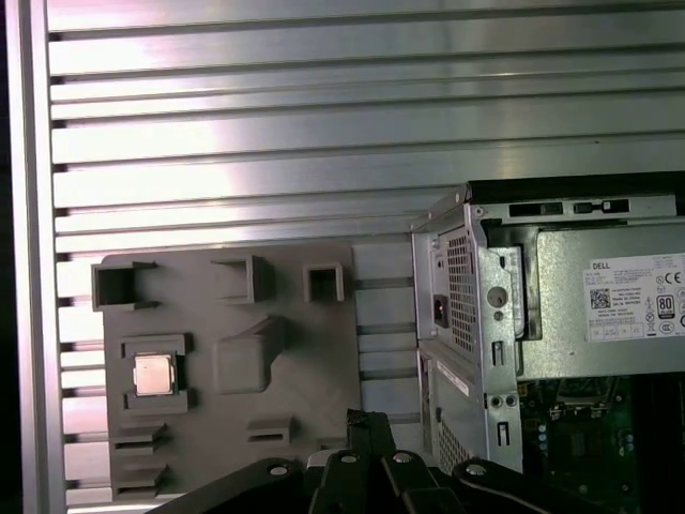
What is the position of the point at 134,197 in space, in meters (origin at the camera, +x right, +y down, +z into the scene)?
(-0.186, -0.058, 0.376)

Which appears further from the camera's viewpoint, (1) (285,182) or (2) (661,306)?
(1) (285,182)

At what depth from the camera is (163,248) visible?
1.233 feet

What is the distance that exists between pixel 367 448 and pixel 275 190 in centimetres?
28.7

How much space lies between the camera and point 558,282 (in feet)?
0.71

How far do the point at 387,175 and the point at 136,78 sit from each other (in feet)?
0.80

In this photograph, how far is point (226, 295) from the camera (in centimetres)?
36.7

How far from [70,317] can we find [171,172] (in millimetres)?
157

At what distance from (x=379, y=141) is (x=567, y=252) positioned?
0.21 m

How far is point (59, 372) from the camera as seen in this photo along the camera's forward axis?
0.37m

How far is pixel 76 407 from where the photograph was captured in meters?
0.37

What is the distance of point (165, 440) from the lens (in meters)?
0.36

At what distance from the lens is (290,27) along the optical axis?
0.38 metres

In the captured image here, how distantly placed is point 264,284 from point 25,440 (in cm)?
25.1

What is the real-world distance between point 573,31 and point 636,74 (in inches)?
2.75

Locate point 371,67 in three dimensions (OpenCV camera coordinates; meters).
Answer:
(0.026, -0.176, 0.382)

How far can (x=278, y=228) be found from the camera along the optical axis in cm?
37.6

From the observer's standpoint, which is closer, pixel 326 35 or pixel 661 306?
pixel 661 306

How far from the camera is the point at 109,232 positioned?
0.38 meters

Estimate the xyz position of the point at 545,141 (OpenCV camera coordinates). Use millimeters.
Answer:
(183, -109, 380)

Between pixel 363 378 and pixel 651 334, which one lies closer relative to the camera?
pixel 651 334
